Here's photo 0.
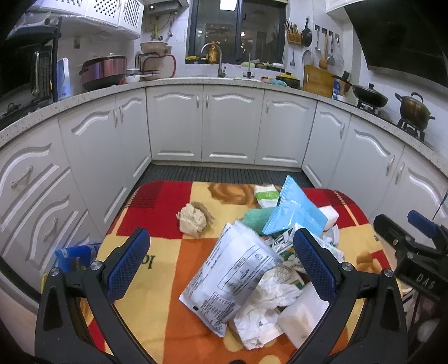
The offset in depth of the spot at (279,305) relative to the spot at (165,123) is -44 inches.
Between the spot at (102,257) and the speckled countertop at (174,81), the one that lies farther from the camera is the speckled countertop at (174,81).
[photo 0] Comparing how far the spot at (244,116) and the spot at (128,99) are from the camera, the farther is the spot at (244,116).
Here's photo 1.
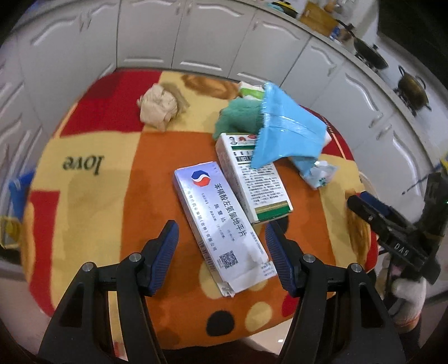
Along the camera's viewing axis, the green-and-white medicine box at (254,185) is 6 inches out.
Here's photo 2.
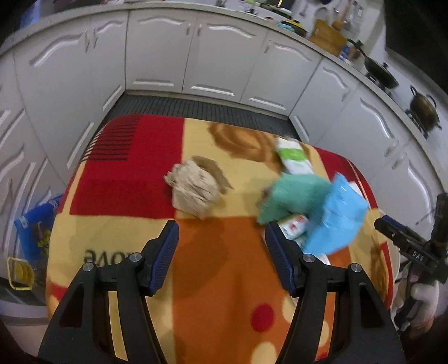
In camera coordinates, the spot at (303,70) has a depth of 39 inches.
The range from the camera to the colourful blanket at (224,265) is 6 inches.
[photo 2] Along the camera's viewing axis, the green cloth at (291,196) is 7 inches out.
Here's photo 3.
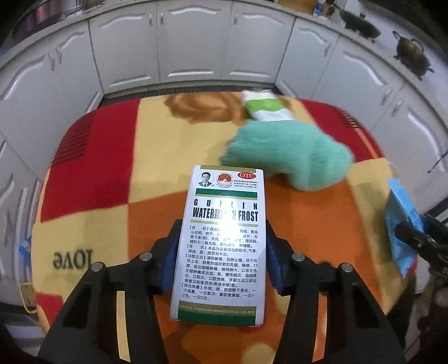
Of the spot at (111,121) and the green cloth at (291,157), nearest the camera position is the green cloth at (291,157).
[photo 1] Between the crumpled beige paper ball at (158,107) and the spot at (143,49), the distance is 49 inches.
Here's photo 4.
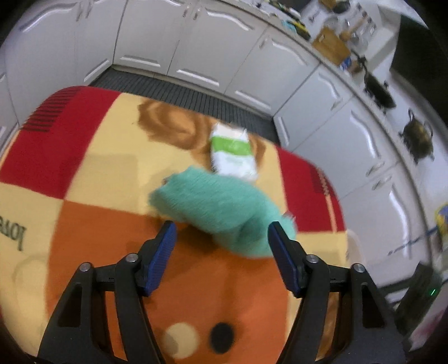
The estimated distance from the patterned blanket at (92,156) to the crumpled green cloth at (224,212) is 6 inches.
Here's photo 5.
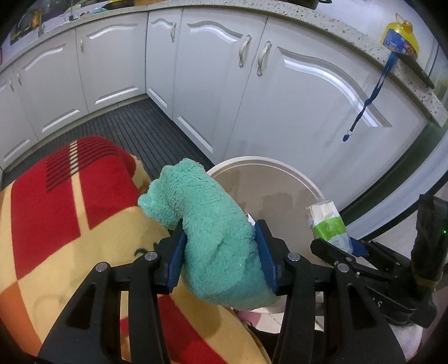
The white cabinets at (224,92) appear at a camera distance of 21 inches.
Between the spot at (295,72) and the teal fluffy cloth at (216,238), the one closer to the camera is the teal fluffy cloth at (216,238).
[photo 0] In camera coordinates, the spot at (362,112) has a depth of 26 inches.
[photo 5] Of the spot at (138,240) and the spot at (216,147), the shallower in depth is the spot at (138,240).
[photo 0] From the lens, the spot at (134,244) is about 3 inches away.
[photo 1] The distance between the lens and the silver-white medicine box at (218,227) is 6 inches.
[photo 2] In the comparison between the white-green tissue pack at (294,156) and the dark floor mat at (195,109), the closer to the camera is the white-green tissue pack.
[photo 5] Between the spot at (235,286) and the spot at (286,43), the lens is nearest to the spot at (235,286).
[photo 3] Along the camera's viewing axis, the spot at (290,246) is 3 inches out.
